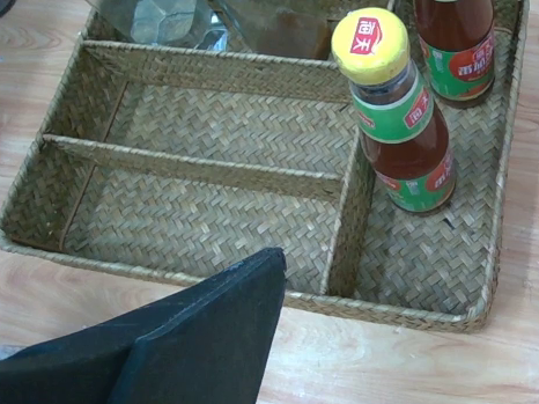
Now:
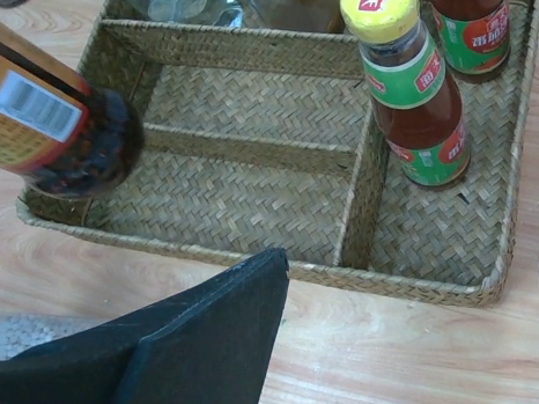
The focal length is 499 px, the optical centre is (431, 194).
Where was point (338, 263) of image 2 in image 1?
[325, 291]
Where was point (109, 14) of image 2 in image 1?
[90, 35]
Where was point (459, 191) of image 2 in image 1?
[444, 216]
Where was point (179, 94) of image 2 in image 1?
[162, 115]
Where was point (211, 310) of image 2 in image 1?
on the gripper
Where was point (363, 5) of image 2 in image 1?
[355, 48]
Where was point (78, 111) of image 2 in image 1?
moved
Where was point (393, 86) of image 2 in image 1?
[383, 122]
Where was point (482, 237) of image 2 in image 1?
[467, 263]
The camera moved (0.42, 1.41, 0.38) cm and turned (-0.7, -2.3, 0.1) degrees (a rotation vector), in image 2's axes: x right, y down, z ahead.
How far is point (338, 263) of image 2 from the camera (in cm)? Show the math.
In image 1: (325, 291)
Lens distortion: small
Corrected for the turn = (325, 291) rotated by (0.7, 2.3, -0.1) degrees = (346, 284)
Parallax in y = 284 - 263 = 21 px
Pixels from centre = 284 - 194 = 90 px
Depth = (focal length · move down - pixels from centre · move ahead) / parallax = (499 · 1.41 - 90 · 0.38) / 21 = (703.59 - 34.2) / 21 = 669.39 / 21 = 31.9 cm
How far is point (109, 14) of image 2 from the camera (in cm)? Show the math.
In image 1: (90, 35)
Lens distortion: small
Corrected for the turn = (90, 35) rotated by (0.7, 2.3, -0.1) degrees = (117, 33)
Parallax in y = 33 - 14 = 19 px
Pixels from centre = 33 - 194 = -161 px
Depth = (focal length · move down - pixels from centre · move ahead) / parallax = (499 · 1.41 - (-161) · 0.38) / 19 = (703.59 - (-61.18)) / 19 = 764.77 / 19 = 40.3 cm
